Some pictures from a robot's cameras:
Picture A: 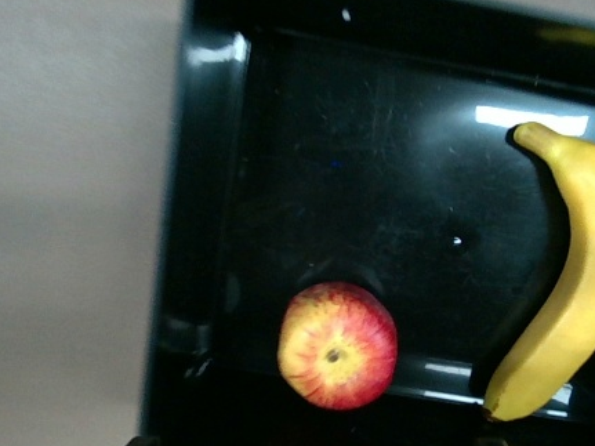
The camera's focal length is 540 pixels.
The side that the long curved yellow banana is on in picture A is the right.
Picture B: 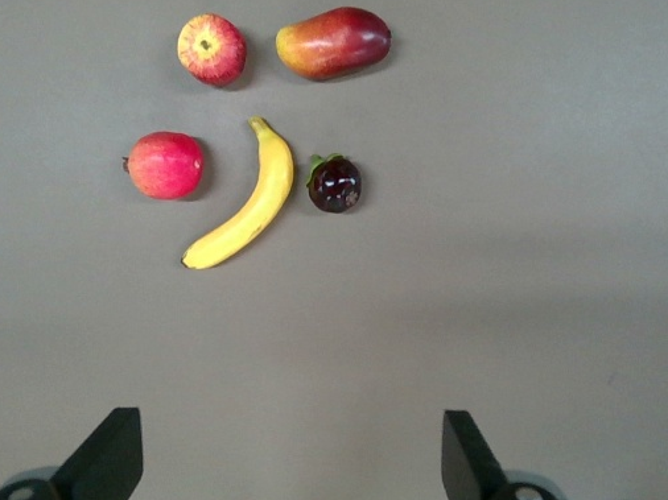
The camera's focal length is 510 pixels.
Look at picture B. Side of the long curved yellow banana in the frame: left.
